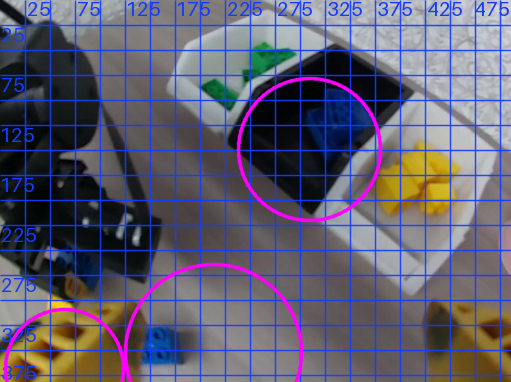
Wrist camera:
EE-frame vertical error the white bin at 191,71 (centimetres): 1.4 up
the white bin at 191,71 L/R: left
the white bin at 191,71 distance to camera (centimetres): 38.6
